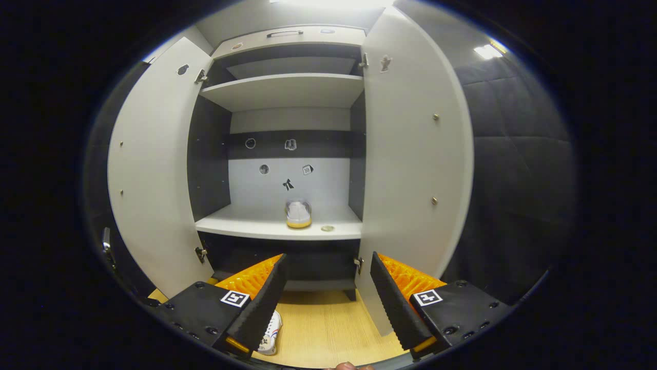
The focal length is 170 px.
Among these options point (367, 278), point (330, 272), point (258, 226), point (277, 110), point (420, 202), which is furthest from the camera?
point (277, 110)

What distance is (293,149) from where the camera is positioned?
60.9 cm

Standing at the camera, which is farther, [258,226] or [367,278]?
[258,226]

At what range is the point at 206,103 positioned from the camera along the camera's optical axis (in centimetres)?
33.3

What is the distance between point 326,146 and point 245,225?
0.435 meters

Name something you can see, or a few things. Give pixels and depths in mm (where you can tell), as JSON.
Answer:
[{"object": "floor shoe", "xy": [271, 334]}, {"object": "back panel", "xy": [287, 179], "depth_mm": 626}]

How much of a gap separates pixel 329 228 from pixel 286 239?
0.108m

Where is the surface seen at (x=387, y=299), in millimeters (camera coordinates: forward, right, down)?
(82, 39, 85)

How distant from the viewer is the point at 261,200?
62.7 cm

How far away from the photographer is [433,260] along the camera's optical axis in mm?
137

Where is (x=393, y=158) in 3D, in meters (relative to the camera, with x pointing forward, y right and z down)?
(0.238, 0.100, -0.053)

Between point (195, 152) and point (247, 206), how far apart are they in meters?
0.319

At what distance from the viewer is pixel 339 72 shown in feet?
1.614

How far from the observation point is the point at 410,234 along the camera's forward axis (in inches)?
7.49

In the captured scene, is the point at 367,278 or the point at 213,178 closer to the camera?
the point at 367,278

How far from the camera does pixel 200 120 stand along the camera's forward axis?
1.107ft

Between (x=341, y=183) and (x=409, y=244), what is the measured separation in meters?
0.477

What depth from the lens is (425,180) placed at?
167mm
